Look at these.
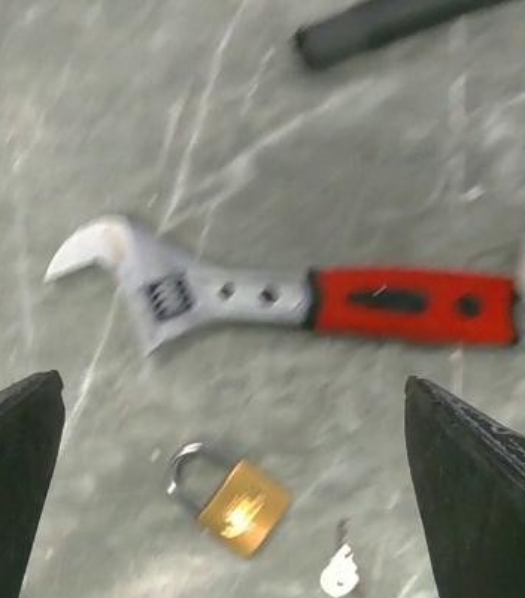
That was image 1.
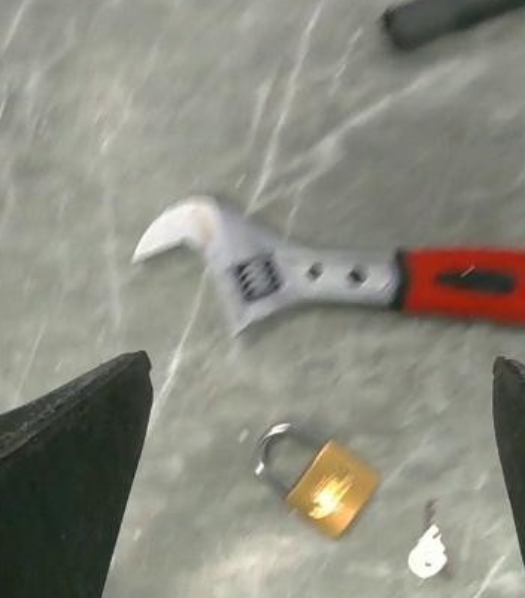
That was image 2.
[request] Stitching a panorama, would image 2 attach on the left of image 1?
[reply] yes
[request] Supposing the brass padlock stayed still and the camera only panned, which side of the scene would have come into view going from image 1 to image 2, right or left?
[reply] left
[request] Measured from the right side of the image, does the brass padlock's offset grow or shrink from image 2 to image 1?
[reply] grow
